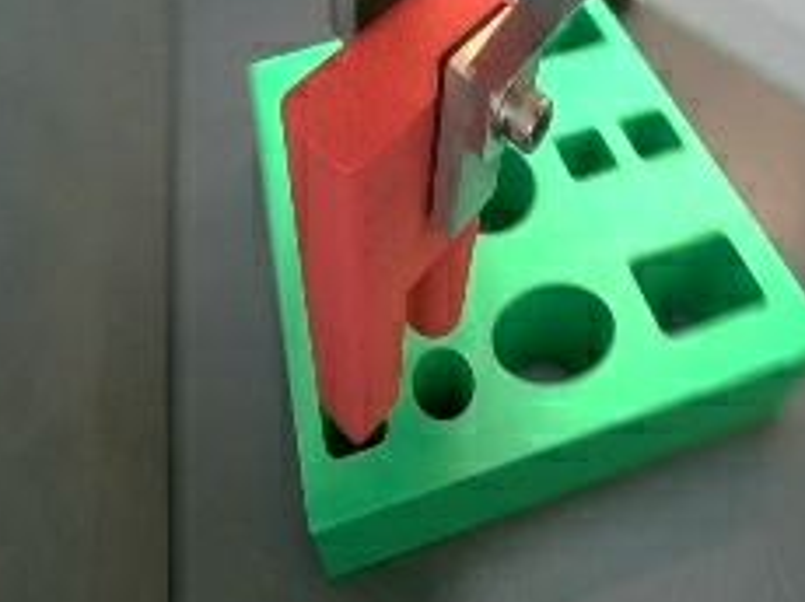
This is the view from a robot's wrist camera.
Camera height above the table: 25.7 cm
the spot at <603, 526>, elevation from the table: 0.0 cm
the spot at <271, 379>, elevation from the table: 0.0 cm
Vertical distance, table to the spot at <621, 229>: 4.9 cm
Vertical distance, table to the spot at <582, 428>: 4.9 cm
